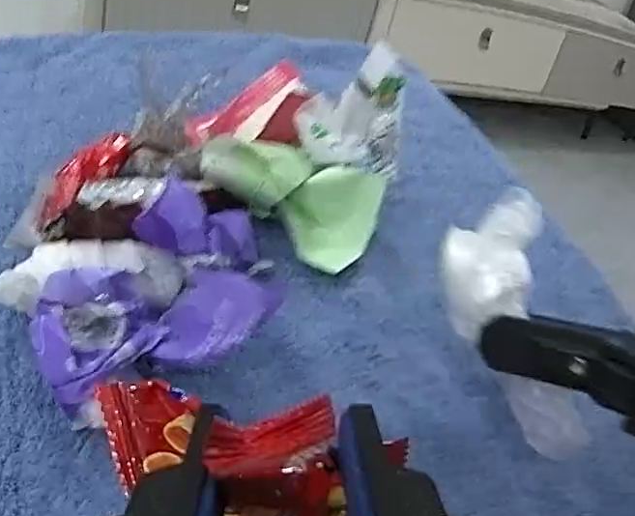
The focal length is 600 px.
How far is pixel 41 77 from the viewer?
0.391 m

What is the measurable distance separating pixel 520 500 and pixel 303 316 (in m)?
0.130

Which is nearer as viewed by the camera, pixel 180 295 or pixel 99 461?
pixel 99 461

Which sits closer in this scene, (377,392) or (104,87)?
(377,392)

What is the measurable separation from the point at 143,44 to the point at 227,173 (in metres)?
0.246

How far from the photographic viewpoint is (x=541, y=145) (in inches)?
65.61

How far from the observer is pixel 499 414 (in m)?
0.259

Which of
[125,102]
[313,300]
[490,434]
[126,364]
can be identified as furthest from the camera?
[125,102]

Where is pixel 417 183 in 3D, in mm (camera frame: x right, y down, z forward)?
(66, -50, 388)

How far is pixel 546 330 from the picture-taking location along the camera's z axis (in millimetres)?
182

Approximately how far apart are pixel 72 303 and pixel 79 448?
0.180 feet

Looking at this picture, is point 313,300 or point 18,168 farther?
point 18,168

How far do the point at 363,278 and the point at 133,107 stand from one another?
0.201 m

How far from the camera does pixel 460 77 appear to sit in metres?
1.471

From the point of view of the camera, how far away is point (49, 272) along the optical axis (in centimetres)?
22.7

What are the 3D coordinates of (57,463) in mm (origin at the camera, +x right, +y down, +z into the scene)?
(-95, 76, 194)

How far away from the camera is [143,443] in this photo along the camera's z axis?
0.129 meters

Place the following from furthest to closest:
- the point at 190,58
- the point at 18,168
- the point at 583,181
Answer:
the point at 583,181, the point at 190,58, the point at 18,168

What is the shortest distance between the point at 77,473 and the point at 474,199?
300 mm

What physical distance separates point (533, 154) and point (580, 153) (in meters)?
0.237

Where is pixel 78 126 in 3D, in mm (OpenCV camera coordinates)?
(-153, -86, 355)

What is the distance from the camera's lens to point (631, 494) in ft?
0.777

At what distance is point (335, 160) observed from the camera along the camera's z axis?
30.4 cm
